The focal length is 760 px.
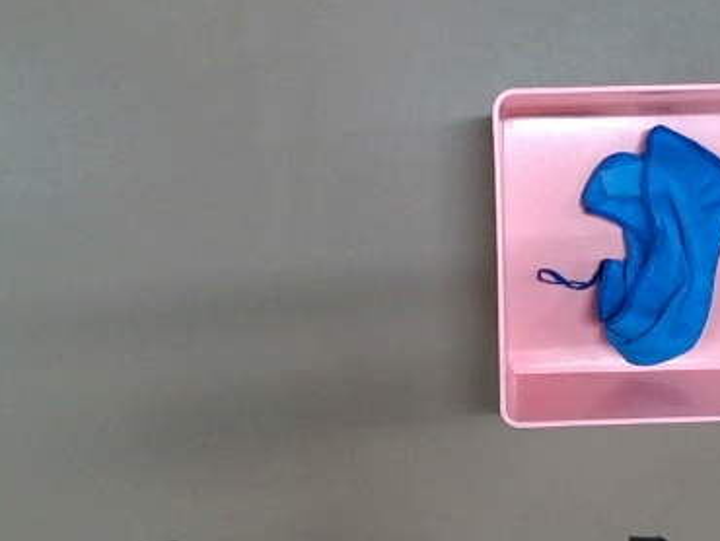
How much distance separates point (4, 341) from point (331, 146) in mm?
338

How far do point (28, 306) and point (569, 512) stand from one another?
50.8cm

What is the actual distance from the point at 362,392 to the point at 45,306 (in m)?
0.286

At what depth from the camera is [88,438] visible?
704mm

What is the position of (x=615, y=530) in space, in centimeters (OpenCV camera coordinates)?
(22.7, 23.2, 64.4)

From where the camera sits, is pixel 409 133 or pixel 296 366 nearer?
pixel 409 133

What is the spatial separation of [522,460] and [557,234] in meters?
0.201

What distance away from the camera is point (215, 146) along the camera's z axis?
0.647 m

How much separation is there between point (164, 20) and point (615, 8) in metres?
0.365

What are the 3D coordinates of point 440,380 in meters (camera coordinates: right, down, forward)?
(0.071, 0.095, 0.648)

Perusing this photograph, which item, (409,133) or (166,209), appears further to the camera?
(166,209)

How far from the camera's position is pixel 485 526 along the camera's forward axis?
0.662 metres

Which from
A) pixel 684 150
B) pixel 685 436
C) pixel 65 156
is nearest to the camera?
pixel 684 150

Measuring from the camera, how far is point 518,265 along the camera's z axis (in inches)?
24.51

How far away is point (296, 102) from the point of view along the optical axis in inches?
24.83

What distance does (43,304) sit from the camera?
69.0 centimetres

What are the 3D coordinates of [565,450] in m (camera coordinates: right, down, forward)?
(0.179, 0.158, 0.640)

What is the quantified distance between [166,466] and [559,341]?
367mm

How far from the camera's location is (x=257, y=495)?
2.258 feet

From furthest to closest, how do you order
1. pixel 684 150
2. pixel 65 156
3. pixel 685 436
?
pixel 65 156
pixel 685 436
pixel 684 150

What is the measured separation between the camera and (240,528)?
2.283ft

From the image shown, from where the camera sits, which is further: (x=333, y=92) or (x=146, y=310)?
(x=146, y=310)

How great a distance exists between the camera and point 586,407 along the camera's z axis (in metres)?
0.560
